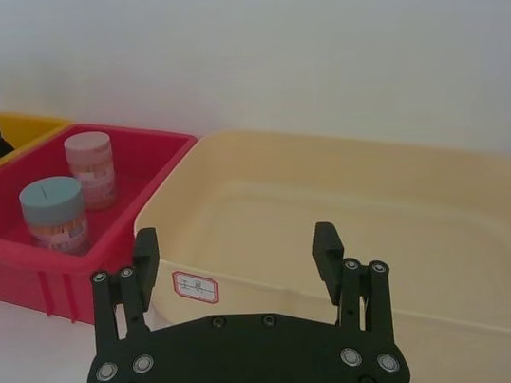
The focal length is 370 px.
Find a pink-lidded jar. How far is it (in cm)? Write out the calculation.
Position in the image: (89, 157)
Edges: (85, 132), (96, 208)
Span in pixels = √((96 - 85)² + (208 - 132)²) = 77 px
Physical span ≈ 8.7 cm
Depth = focal length × physical span / span in pixels = 370 × 8.7 / 77 = 41.8 cm
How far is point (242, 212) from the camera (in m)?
0.426
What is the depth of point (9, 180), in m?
0.388
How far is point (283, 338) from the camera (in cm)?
10.8
